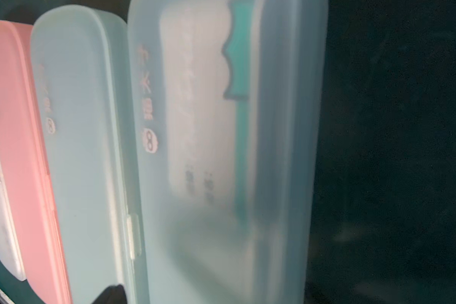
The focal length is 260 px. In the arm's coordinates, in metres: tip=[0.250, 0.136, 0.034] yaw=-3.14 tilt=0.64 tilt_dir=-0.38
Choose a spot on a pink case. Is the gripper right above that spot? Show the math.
Pink case: at (3, 42)
Spot straight below the gripper: (207, 299)
Offset right in the picture ≈ -0.163 m
Offset up in the picture ≈ 0.097 m
Picture right, in the arm's axes = (cos(yaw), sin(yaw)) = (cos(-3.14), sin(-3.14)) = (-1.000, -0.002)
Picture up, in the arm's axes = (-sin(yaw), cos(yaw)) = (0.002, -1.000)
Move = offset right · picture right + offset up · picture up = -0.163 · (-1.000, -0.002) + 0.097 · (0.002, -1.000) = (0.163, -0.097) m
New position = tip + move = (0.250, 0.136) + (0.163, -0.097) = (0.413, 0.039) m
Distance to move = √(0.163² + (-0.097)²) = 0.190 m
Lined up (within 0.02 m)? 0.190 ≥ 0.02, so no
